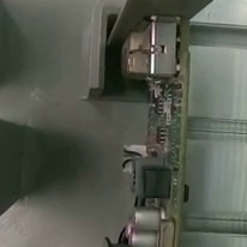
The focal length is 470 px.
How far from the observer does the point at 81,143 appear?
0.640 ft

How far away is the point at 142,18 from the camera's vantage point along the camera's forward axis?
0.119 meters

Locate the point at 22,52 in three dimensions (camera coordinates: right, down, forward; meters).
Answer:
(-0.041, -0.029, 0.194)

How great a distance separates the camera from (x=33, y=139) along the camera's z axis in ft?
0.634

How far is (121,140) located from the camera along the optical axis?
0.645ft

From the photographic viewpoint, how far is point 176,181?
0.119 metres

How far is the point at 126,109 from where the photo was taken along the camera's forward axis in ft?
0.647

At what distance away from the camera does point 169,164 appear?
126mm

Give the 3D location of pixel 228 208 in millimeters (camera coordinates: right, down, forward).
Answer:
(45, 37, 205)

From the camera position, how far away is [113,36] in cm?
14.2

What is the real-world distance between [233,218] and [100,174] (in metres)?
0.062

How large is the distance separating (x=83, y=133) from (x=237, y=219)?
0.077 m

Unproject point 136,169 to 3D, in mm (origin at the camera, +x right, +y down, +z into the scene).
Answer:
(3, 13, 135)

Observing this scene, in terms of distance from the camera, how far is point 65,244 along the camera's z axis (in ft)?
0.634
